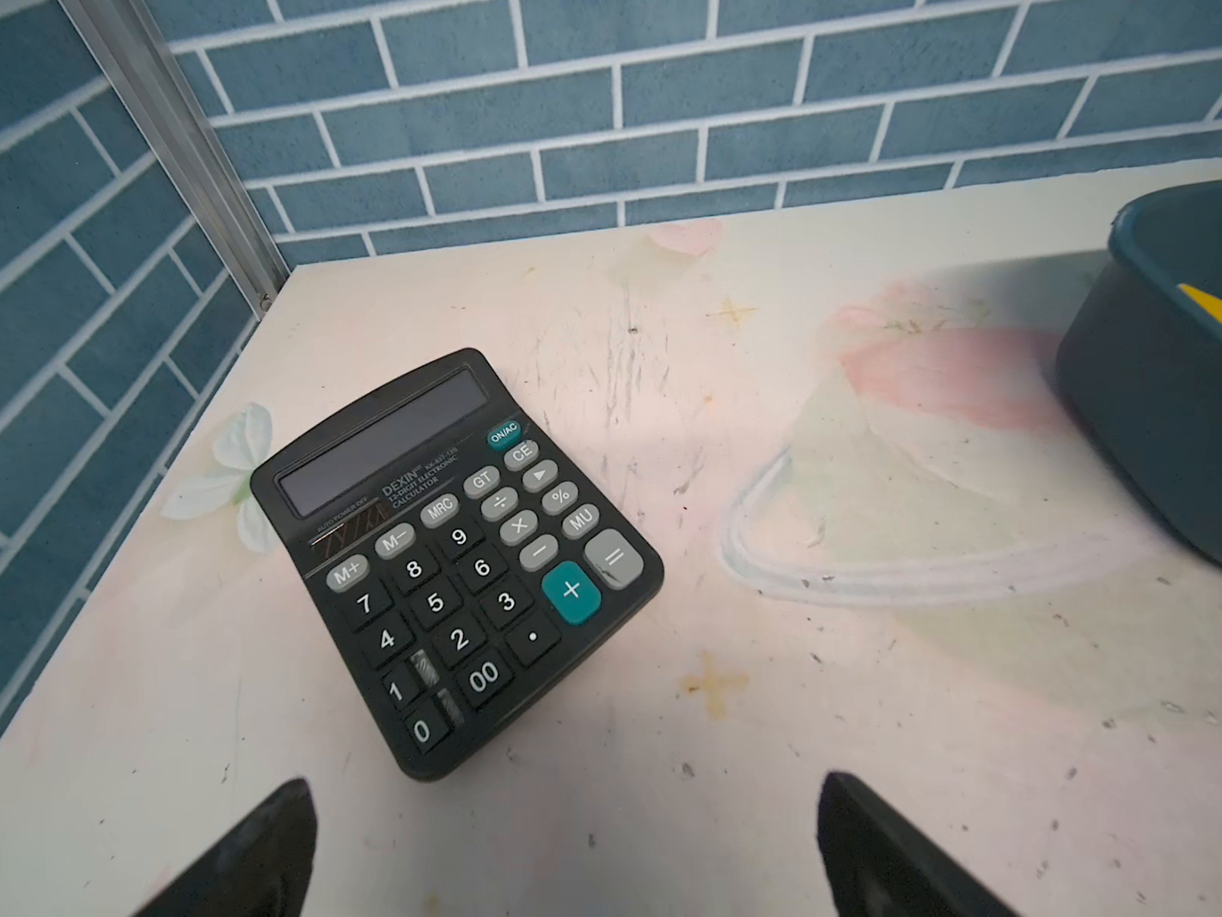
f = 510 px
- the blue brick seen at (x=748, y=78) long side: 4.6 inches
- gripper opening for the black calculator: 4.6 inches
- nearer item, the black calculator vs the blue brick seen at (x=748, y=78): the black calculator
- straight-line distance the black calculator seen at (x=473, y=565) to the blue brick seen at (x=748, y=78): 14.3 inches
